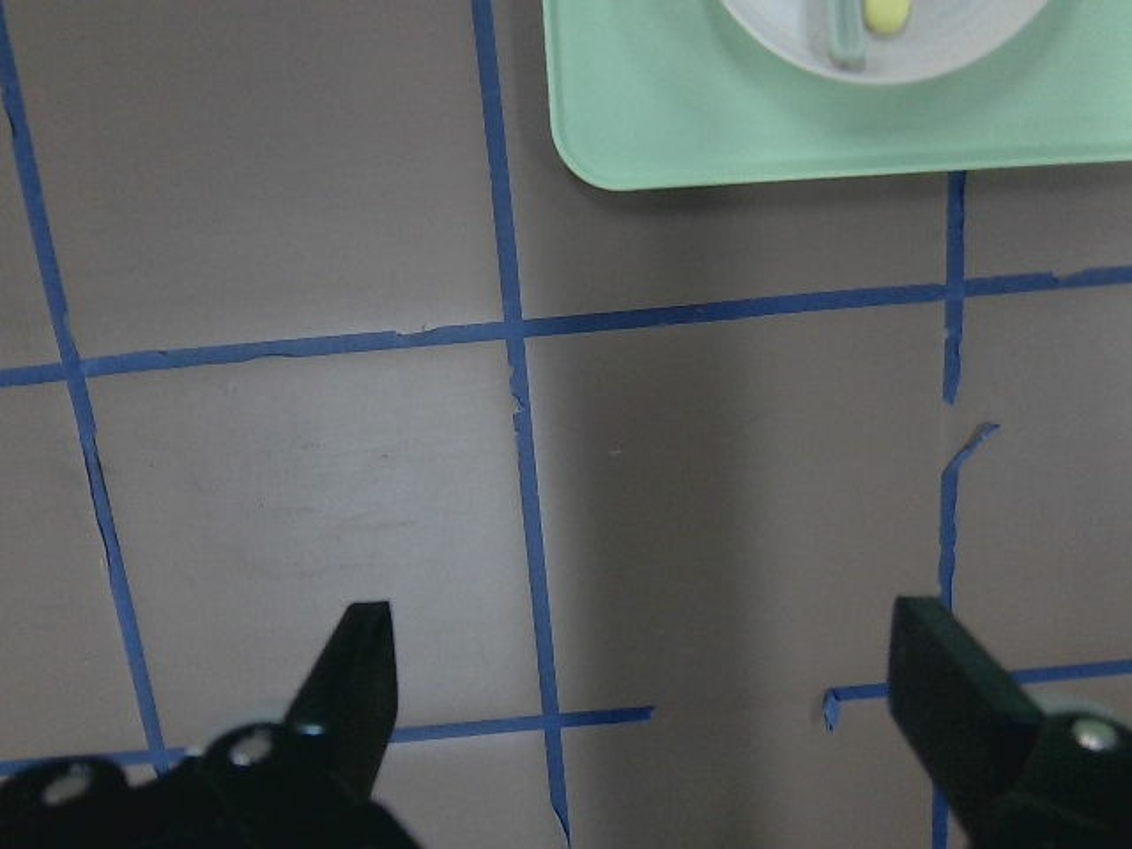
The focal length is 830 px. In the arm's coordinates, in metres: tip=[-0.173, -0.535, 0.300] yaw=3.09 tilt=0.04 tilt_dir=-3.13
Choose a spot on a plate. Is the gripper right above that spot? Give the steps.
Plate: pixel (948, 34)
Going straight down, the gripper lands at: (589, 381)
Offset right in the picture: about 0.184 m
Offset up in the picture: about 0.175 m
Picture right, in the arm's axes = (cos(yaw), sin(yaw)) = (cos(3.09), sin(3.09)) = (-0.999, 0.052)
Picture up, in the arm's axes = (-sin(yaw), cos(yaw)) = (-0.052, -0.999)
Move = offset right * picture right + offset up * picture up = 0.184 * (-0.999, 0.052) + 0.175 * (-0.052, -0.999) = (-0.193, -0.165) m
Goal = tip + move = (-0.173, -0.535) + (-0.193, -0.165) = (-0.366, -0.700) m
Length of the move = sqrt((-0.193)^2 + (-0.165)^2) = 0.254 m
Lined up (within 0.02 m)? 0.254 >= 0.02, so no
